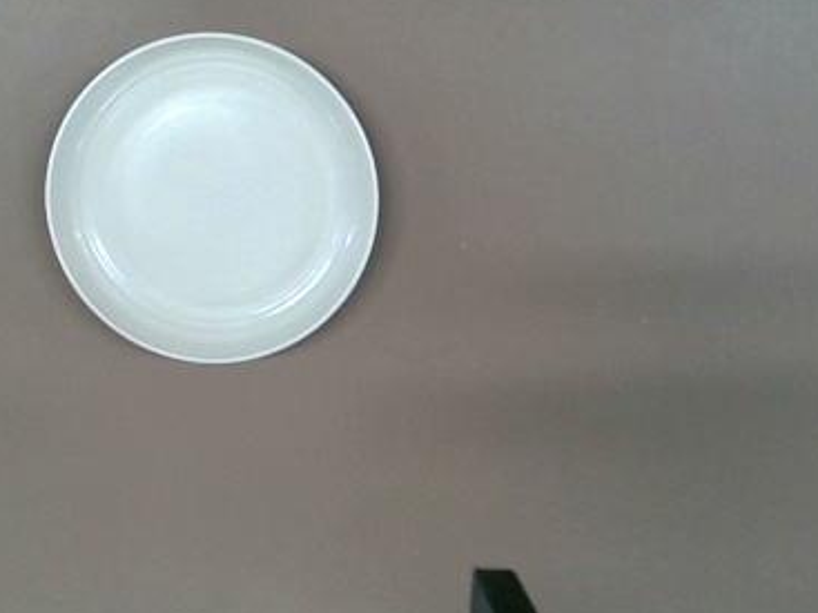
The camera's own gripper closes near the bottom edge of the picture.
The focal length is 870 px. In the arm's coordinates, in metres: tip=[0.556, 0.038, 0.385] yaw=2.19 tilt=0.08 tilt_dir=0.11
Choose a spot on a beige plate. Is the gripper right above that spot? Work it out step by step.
Beige plate: at (212, 197)
Spot straight below the gripper: (282, 254)
Error right in the image ≈ -0.043 m
Error up in the image ≈ 0.037 m
Image right, in the arm's axes = (cos(yaw), sin(yaw)) = (cos(2.19), sin(2.19)) = (-0.580, 0.814)
Image up, in the arm's axes = (-sin(yaw), cos(yaw)) = (-0.814, -0.580)
Move = error right × image right + error up × image up = -0.043 × (-0.580, 0.814) + 0.037 × (-0.814, -0.580) = (-0.005, -0.056) m
Goal = tip + move = (0.556, 0.038) + (-0.005, -0.056) = (0.551, -0.018) m
Length of the move = √((-0.005)² + (-0.056)²) = 0.056 m
Lined up (within 0.02 m)? 0.056 ≥ 0.02, so no
